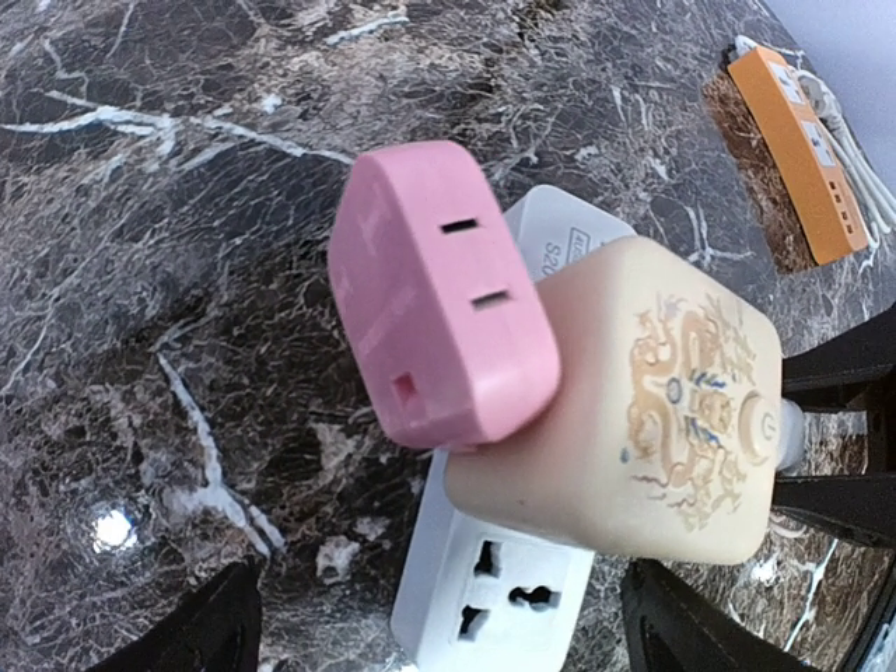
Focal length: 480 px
Using the pink two-slot adapter @ x=445, y=325 as the origin, is the cream cube adapter @ x=648, y=461 up or down along the image's vertical axis? Return JSON.
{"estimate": "down"}
To open up space between the gripper and the orange power strip, which way should the gripper move sideways? Return JSON.
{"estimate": "left"}
Going by the photo, to move the cream cube adapter @ x=648, y=461 to where the orange power strip is, would you go right or left? Return JSON.
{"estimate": "right"}
Pretend the robot grabs the orange power strip and brings it to the pink two-slot adapter @ x=445, y=325. Does the gripper carry it left or right in the frame? Return JSON.
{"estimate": "left"}
Is 40 cm forward too far, in the sense that the gripper's fingertips would go past the orange power strip? Return JSON.
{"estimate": true}
compared to the pink two-slot adapter @ x=445, y=325, is the orange power strip closer to or farther from the camera? Return JSON.
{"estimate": "farther"}
Would a robot that picked up the orange power strip and carried it to the cream cube adapter @ x=648, y=461 need to move it farther from the camera or closer to the camera? Return JSON.
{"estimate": "closer"}
